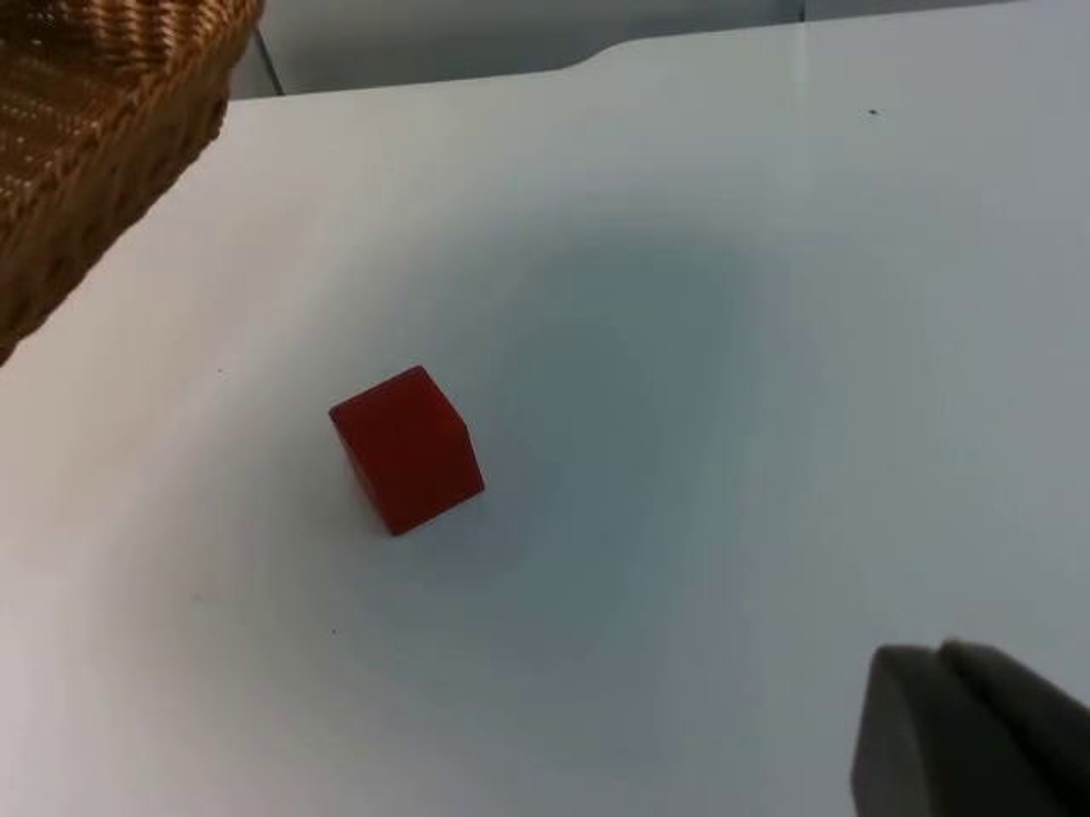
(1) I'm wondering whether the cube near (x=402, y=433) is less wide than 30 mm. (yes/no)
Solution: No.
